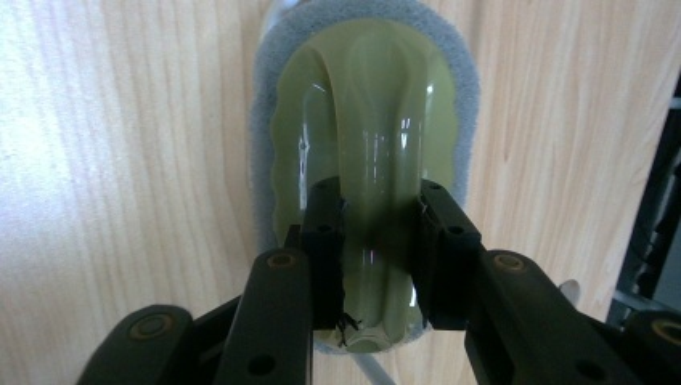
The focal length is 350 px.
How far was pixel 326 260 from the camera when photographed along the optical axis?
77 millimetres

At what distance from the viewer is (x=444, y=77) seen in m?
0.096

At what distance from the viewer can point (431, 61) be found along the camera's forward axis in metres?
0.092

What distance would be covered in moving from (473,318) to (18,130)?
0.151 meters

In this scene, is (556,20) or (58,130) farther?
(556,20)

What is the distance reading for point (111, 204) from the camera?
0.442 ft

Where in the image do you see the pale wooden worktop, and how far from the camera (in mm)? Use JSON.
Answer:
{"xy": [121, 161], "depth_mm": 132}

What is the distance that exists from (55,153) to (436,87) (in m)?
0.131

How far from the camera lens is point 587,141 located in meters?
0.257

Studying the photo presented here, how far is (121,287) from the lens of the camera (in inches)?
5.71

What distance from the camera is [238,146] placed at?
0.491 ft

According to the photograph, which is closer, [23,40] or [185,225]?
[23,40]

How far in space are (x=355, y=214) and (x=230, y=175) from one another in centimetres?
8.0

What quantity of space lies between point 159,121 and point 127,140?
0.54 inches

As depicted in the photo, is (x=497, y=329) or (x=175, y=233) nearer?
(x=497, y=329)

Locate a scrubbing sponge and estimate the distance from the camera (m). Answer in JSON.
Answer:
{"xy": [365, 105], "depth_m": 0.088}

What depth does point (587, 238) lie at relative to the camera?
298 millimetres

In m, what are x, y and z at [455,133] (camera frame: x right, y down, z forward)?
(0.037, -0.019, 0.113)

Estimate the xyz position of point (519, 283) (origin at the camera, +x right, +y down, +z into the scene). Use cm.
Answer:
(3.3, 1.7, 6.4)
